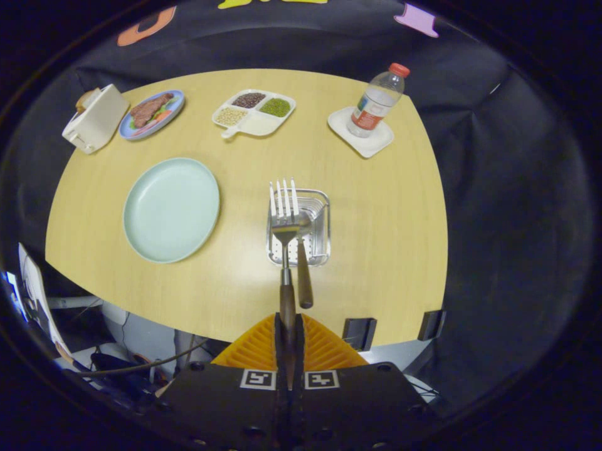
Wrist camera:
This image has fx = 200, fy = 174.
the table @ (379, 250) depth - 13.6 in
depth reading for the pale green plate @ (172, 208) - 12.3 in
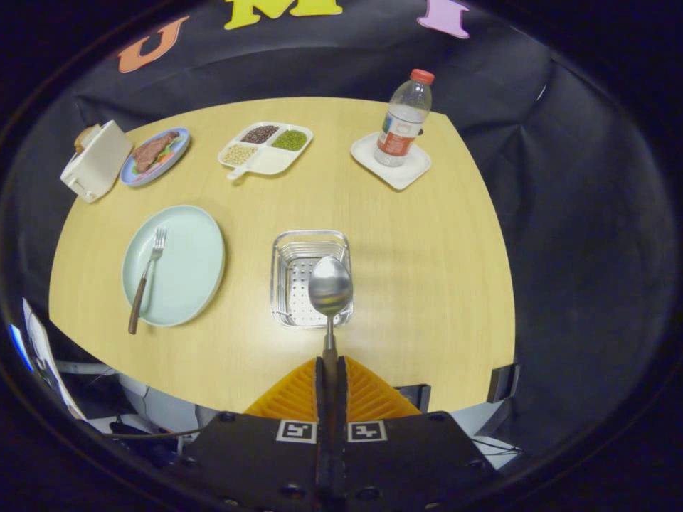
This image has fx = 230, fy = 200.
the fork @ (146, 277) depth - 10.7 in
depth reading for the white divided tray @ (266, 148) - 14.6 in
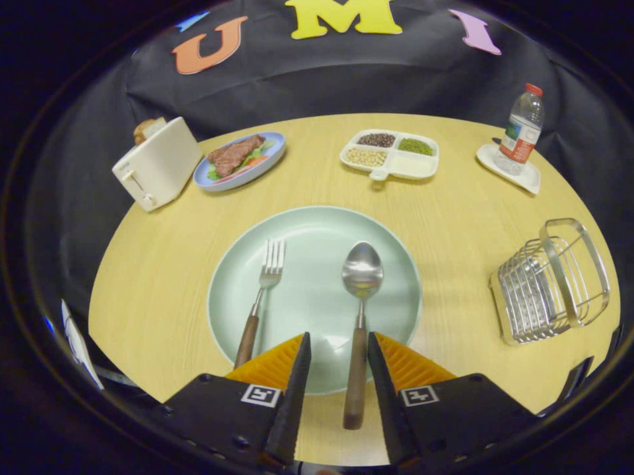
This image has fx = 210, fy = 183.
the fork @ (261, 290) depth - 8.1 in
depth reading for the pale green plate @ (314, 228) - 9.7 in
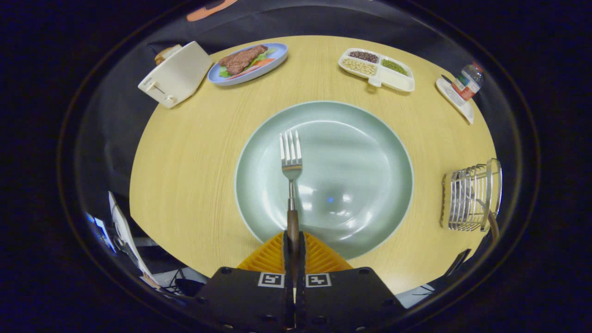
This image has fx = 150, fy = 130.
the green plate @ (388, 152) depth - 6.5 in
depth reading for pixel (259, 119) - 8.4 in
